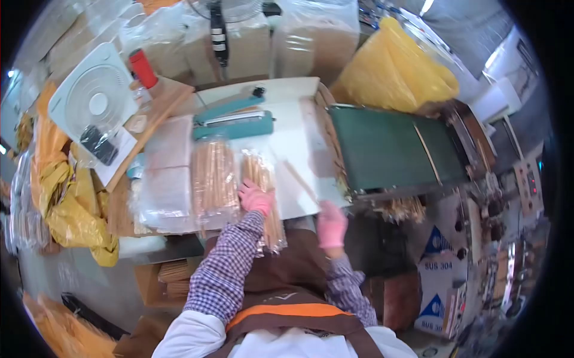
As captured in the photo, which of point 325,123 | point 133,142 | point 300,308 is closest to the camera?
point 300,308

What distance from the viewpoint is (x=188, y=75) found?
3.226ft

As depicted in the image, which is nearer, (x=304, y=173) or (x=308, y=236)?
(x=308, y=236)

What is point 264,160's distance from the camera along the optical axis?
26.03 inches

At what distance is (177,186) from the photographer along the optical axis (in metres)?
0.58

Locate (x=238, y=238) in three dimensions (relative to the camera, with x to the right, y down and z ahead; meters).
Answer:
(-0.077, 0.134, 0.366)

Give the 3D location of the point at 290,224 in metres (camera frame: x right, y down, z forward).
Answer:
(0.052, 0.166, 0.604)

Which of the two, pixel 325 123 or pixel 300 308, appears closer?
pixel 300 308

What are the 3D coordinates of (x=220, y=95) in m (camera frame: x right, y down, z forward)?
(-0.221, -0.322, 0.682)

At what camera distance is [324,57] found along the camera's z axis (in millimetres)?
885

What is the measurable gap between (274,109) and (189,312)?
764 millimetres

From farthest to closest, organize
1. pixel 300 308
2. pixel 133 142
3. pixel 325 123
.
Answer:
pixel 325 123 → pixel 133 142 → pixel 300 308

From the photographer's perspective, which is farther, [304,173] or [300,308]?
[304,173]

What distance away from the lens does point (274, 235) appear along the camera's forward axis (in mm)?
535

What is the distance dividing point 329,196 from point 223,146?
0.41 meters

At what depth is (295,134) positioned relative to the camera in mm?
711

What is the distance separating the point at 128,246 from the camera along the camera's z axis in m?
0.71

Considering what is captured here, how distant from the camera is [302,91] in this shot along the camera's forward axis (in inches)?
28.64

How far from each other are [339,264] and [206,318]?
12.12 inches

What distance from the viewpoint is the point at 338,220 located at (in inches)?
16.18

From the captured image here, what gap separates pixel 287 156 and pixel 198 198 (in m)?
0.34

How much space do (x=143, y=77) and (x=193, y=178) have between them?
1.572ft

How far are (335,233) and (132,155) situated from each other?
686mm
